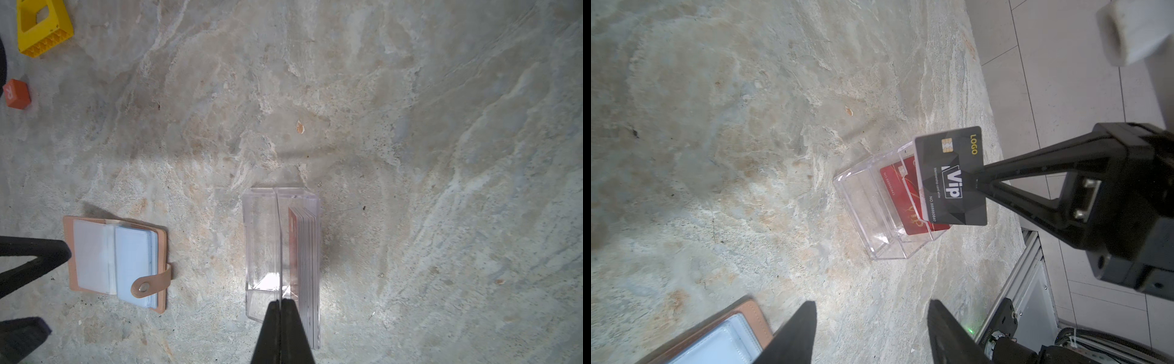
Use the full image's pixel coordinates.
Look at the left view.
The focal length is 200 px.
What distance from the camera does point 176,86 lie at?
239 millimetres

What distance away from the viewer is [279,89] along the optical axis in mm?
202

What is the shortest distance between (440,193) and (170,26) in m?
0.321

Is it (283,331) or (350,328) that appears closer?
(283,331)

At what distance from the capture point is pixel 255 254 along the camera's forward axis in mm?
218

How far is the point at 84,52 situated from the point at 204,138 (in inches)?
8.65

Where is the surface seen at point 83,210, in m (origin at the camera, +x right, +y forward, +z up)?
(-0.296, 0.306, -0.018)

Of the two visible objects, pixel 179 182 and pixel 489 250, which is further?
pixel 179 182

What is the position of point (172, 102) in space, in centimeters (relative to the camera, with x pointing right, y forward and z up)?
(-12.8, 24.2, 10.5)

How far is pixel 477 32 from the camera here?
0.153 meters

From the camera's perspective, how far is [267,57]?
0.203 m

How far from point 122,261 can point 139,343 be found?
0.120m

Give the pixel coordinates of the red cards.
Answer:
(304,268)

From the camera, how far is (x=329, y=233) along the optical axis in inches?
7.83

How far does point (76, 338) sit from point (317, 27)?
54.9 centimetres

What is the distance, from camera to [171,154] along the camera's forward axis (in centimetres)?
24.9

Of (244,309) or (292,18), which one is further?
(244,309)

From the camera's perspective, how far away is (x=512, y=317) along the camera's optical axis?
0.161 metres
